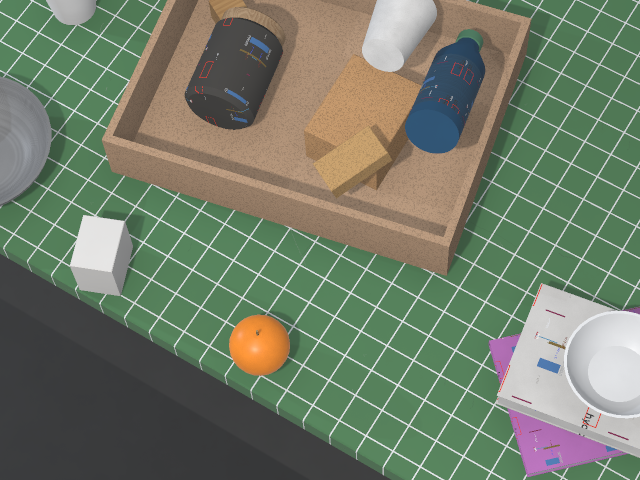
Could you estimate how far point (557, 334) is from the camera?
174.2 cm

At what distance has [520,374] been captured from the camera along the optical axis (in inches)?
67.90

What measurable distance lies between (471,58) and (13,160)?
0.533 m

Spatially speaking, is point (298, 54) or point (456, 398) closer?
point (456, 398)

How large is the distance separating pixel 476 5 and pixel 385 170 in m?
0.215

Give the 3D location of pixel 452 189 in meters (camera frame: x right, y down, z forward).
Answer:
(0.149, -0.057, 1.857)

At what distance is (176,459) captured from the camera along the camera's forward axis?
2617mm

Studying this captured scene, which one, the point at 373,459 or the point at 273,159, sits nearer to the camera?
the point at 373,459

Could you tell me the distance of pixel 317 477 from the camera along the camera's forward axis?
2.596 metres

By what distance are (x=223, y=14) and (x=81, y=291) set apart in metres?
0.358

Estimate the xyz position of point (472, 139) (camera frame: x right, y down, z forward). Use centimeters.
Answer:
(17.3, -11.4, 188.3)

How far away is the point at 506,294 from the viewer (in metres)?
1.803

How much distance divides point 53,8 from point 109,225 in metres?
0.313

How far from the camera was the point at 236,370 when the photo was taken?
177.7cm

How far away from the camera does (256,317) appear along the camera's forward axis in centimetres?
174.6

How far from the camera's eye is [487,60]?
1927 mm

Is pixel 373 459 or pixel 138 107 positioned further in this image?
pixel 138 107

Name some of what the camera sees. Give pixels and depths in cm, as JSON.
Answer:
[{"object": "cup", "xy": [396, 31], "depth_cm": 182.2}, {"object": "jar", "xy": [236, 68], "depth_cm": 183.9}]
